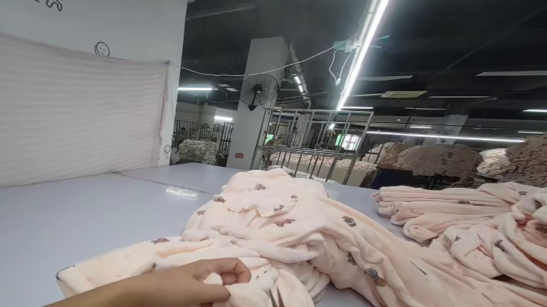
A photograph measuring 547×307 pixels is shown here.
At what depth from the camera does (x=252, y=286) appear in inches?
8.69

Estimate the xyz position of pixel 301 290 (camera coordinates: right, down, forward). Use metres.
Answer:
(0.043, 0.256, 0.324)

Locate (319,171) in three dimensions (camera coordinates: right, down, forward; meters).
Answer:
(0.600, 0.345, 3.623)

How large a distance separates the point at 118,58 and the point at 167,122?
30.68 inches

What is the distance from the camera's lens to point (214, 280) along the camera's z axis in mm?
214

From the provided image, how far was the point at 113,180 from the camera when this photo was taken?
4.446ft

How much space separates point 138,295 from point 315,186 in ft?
1.790

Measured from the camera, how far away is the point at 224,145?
17.626ft

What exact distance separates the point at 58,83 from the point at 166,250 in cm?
125.1

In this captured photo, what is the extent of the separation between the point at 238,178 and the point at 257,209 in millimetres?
194

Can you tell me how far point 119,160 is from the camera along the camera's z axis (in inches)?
56.23

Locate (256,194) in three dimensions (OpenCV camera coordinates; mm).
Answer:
(-35, 127, 553)

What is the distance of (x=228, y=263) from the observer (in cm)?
23.7

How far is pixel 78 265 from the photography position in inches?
8.26

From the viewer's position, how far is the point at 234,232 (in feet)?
1.249

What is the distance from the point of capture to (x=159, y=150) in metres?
2.015
